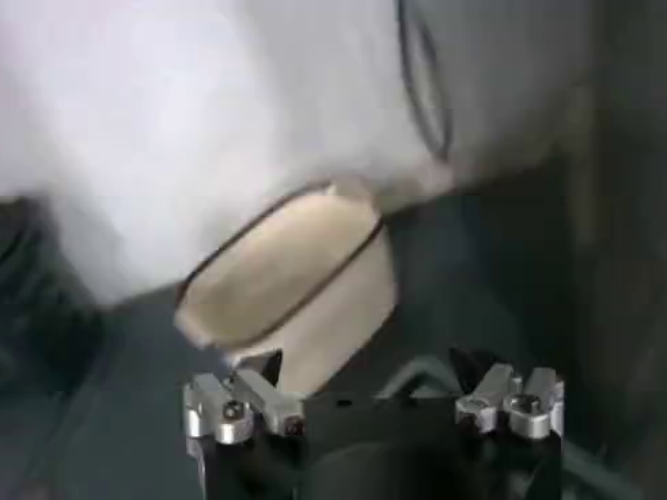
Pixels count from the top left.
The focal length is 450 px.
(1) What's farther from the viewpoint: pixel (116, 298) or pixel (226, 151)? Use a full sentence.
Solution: Of pixel (116, 298) and pixel (226, 151), the one with the larger depth is pixel (116, 298).
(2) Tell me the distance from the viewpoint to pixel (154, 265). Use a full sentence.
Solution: The distance from the camera to pixel (154, 265) comes out to 99.5cm.
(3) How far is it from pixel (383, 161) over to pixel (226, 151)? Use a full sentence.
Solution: Pixel (226, 151) lies at a distance from pixel (383, 161) of about 31.6cm.
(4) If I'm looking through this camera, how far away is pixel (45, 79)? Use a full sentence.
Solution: In camera coordinates, pixel (45, 79) has a depth of 76.5cm.
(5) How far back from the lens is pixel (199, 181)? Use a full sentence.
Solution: Pixel (199, 181) is at a depth of 90.1cm.
